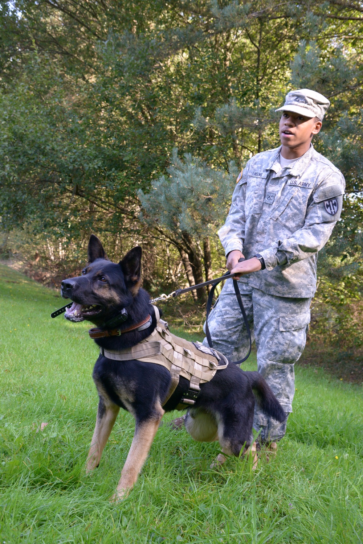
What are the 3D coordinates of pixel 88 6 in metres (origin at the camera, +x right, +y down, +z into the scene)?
(-3.22, -9.20, 14.14)

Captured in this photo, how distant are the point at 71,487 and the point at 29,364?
9.54ft

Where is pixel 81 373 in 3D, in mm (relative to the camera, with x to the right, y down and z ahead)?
(-1176, 1198, 4809)

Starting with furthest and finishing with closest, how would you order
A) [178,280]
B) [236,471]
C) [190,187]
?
[178,280] → [190,187] → [236,471]

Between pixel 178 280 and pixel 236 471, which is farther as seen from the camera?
pixel 178 280

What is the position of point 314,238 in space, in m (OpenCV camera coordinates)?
(0.98, -0.25, 3.03)

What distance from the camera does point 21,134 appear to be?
1198cm

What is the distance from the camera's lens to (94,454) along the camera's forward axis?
2.63 m

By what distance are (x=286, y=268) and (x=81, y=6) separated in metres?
14.9

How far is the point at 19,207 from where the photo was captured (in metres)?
13.7

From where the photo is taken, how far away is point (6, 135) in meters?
11.5

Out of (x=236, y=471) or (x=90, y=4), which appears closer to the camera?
(x=236, y=471)

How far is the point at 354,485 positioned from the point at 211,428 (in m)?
0.99

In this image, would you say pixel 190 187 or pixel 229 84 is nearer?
pixel 190 187

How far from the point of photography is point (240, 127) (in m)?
8.93

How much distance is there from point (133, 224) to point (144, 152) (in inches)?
117

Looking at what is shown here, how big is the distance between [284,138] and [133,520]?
110 inches

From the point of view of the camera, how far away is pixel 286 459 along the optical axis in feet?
10.3

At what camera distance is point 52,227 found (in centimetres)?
1316

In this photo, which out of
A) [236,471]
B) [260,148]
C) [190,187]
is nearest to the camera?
[236,471]

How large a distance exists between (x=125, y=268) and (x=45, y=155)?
10.9 meters

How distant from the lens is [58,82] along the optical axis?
503 inches

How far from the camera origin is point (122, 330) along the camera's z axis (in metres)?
2.60
